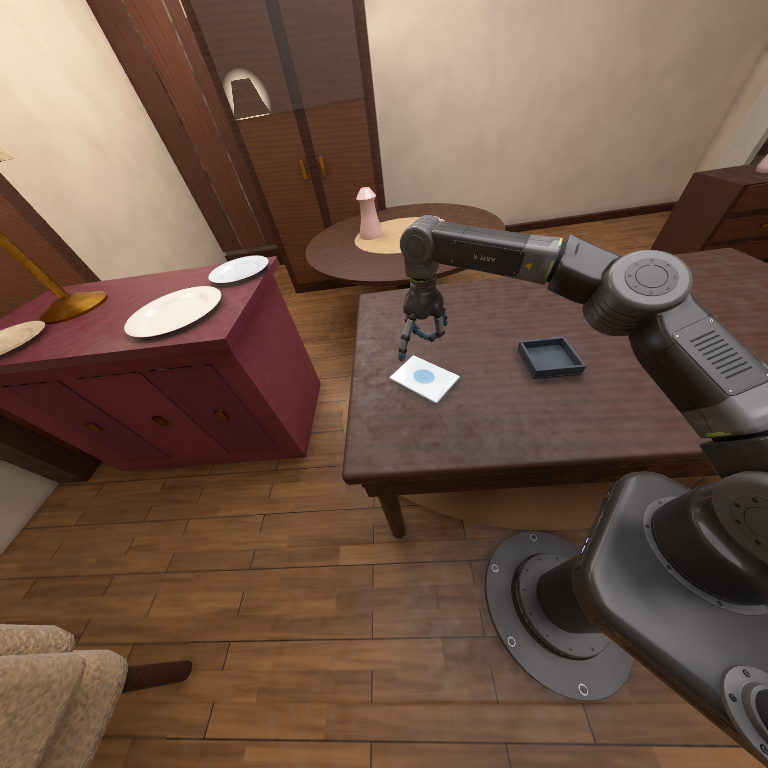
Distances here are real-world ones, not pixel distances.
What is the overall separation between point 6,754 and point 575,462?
128.7 centimetres

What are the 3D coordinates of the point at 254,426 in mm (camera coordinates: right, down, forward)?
(-647, 212, 1349)

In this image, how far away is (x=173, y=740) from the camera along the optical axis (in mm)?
923

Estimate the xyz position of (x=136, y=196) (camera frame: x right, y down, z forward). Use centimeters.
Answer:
(-221.3, -167.6, 241.5)

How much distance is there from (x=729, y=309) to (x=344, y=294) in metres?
2.633

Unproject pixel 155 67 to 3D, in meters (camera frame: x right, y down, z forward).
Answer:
(-2.062, -2.856, 2.437)

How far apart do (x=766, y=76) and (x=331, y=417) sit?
15.916ft

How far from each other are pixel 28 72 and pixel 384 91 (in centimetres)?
256.2

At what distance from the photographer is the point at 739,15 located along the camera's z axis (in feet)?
7.466

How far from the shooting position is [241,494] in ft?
4.913

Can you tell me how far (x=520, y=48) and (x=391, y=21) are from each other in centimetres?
115.2

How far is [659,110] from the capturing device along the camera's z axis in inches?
105.71

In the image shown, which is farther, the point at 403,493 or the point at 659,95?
the point at 659,95

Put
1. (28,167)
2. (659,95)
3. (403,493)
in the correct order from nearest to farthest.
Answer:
(403,493), (28,167), (659,95)

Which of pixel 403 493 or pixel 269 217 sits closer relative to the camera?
pixel 403 493

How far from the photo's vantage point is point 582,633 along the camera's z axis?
83.7 centimetres

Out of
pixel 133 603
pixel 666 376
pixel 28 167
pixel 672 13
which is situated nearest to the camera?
pixel 666 376

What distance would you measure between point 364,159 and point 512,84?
1742 millimetres

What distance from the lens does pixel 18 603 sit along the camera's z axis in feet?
4.167

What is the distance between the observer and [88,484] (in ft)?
5.478

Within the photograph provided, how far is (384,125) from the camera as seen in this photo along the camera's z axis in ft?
8.976

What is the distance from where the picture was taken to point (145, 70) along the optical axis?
2415mm

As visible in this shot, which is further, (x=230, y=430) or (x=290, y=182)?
(x=290, y=182)
